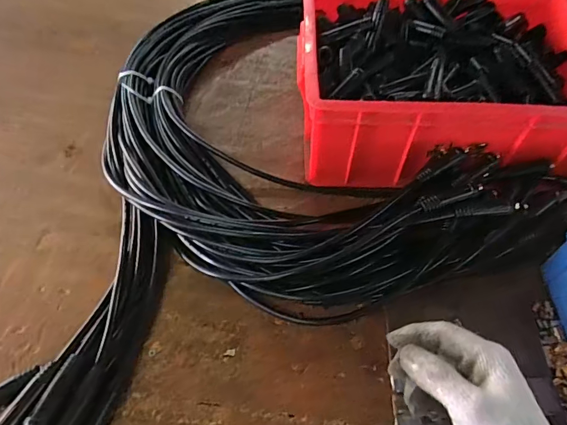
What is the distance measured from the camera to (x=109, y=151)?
23.64 inches

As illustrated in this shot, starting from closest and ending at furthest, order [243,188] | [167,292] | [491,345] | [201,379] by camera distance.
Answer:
[491,345] < [201,379] < [167,292] < [243,188]

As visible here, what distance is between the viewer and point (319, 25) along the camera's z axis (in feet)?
1.901

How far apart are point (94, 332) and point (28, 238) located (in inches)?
7.40

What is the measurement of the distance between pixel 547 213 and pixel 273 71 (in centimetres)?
48.7

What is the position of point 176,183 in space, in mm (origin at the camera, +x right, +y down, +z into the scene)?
(-141, -37, 561)

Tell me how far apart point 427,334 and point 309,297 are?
167mm

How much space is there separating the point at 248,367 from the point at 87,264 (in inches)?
9.35

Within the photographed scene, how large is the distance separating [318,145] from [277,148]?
121mm

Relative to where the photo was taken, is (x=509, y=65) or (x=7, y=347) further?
(x=509, y=65)

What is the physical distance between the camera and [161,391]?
426 mm

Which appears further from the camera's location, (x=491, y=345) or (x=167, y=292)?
(x=167, y=292)

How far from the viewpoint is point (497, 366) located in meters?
0.312

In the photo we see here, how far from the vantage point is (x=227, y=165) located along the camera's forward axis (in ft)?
1.975

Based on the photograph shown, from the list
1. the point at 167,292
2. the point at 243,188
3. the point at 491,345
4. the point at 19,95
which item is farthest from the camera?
the point at 19,95

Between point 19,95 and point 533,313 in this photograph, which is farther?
point 19,95

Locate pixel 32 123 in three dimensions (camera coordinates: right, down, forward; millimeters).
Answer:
(-378, -132, 655)

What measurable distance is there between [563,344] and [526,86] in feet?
1.142

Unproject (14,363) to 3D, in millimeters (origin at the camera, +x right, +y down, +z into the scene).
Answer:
(-285, 161, 441)

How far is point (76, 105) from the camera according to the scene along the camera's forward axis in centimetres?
68.1

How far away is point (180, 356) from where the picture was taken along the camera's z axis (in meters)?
0.449

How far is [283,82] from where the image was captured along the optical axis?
72.4cm

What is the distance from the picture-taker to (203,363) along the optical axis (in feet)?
1.462
